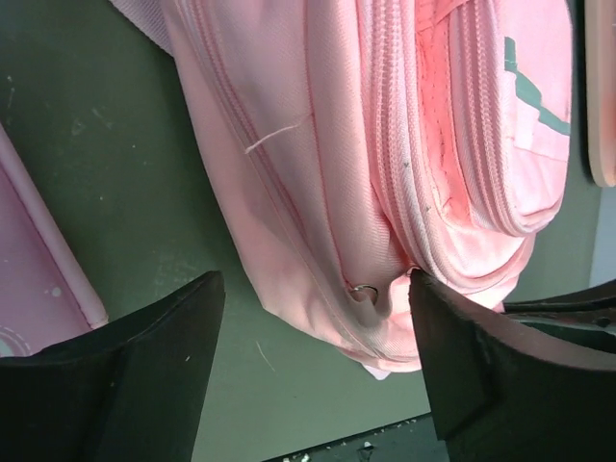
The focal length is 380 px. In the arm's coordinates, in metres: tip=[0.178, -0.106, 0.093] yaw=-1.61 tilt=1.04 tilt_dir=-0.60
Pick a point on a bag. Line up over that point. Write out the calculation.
Bag: at (383, 139)
Spot straight below the gripper: (315, 280)
Gap right in the image ≈ -0.008 m, after correcting for the viewing angle (in raw pixels, the point is right of the landing spot)
Gap up in the image ≈ 0.048 m
Image right, in the arm's axes = (cos(yaw), sin(yaw)) = (cos(-1.61), sin(-1.61)) = (-0.039, -0.999)
Image up, in the arm's axes = (-sin(yaw), cos(yaw)) = (0.999, -0.039)
Move = gap right * image right + gap up * image up = -0.008 * (-0.039, -0.999) + 0.048 * (0.999, -0.039) = (0.048, 0.006) m
Target = tip + move = (0.178, -0.106) + (0.048, 0.006) = (0.226, -0.100) m
Distance to move = sqrt(0.048^2 + 0.006^2) = 0.048 m
Lined up already (within 0.02 m)? 0.048 >= 0.02, so no
